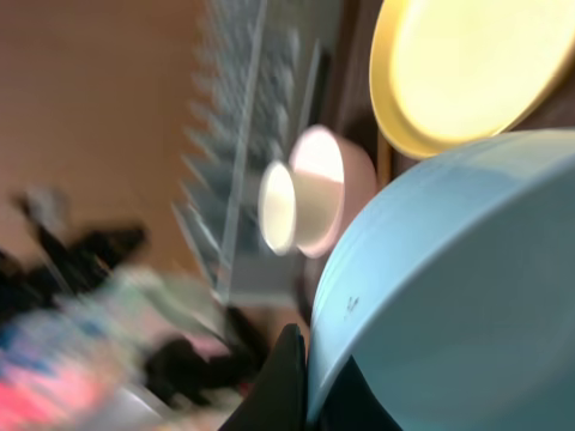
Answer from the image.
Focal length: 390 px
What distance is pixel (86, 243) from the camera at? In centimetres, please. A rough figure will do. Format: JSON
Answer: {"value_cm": 46}
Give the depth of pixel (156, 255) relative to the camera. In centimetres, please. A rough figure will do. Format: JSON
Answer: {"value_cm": 109}
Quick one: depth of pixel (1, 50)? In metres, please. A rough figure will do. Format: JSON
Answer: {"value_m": 0.90}
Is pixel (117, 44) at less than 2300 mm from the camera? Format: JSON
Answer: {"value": true}
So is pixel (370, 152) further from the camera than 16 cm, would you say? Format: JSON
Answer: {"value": true}
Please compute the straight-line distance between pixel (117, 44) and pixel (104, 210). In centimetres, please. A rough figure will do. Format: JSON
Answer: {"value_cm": 41}
